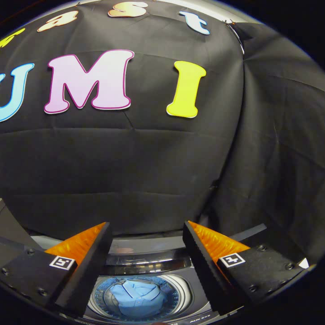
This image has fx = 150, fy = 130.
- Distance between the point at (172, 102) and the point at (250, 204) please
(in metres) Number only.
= 0.703
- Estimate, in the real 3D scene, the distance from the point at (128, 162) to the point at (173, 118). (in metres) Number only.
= 0.309
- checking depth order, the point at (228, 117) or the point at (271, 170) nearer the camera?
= point at (271, 170)
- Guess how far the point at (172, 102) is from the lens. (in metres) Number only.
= 0.622
